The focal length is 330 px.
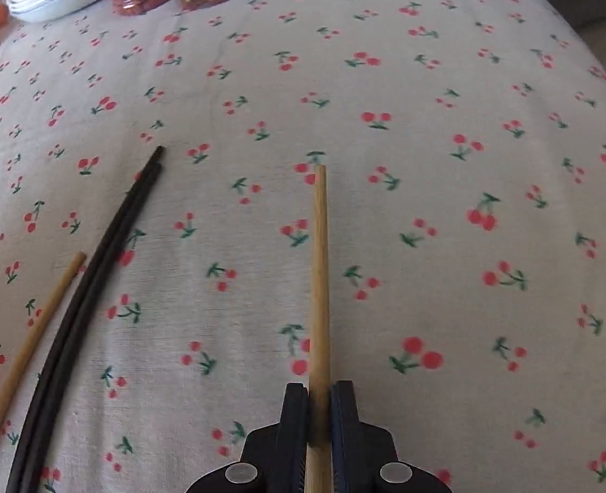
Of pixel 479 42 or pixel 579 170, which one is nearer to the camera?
pixel 579 170

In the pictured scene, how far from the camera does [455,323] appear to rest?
13.2 cm

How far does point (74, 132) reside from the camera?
20.1 centimetres

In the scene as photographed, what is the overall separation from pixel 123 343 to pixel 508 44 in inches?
10.13

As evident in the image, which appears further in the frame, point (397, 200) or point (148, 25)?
point (148, 25)

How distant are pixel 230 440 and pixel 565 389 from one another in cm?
12.1

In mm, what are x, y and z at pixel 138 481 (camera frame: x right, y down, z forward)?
(-62, 83, 118)

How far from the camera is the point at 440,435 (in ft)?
0.378

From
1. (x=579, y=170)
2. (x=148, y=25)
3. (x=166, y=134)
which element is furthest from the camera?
(x=148, y=25)

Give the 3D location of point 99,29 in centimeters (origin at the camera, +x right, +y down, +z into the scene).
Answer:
(-16.1, -17.4, 25.1)

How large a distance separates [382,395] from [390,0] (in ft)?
0.769

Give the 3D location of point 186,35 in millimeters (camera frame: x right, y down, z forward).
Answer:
(-76, -138, 226)

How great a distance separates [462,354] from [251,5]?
0.801 ft

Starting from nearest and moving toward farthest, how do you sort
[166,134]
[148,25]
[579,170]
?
1. [579,170]
2. [166,134]
3. [148,25]

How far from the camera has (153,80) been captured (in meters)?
0.209

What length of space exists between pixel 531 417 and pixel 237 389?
4.10 inches

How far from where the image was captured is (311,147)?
17.3 cm

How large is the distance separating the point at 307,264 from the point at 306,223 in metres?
0.017

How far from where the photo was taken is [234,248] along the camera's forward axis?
0.509 ft

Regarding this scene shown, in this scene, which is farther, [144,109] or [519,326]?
[144,109]

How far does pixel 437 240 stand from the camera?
14.7 centimetres

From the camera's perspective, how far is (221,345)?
138 millimetres

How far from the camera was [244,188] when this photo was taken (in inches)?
6.58
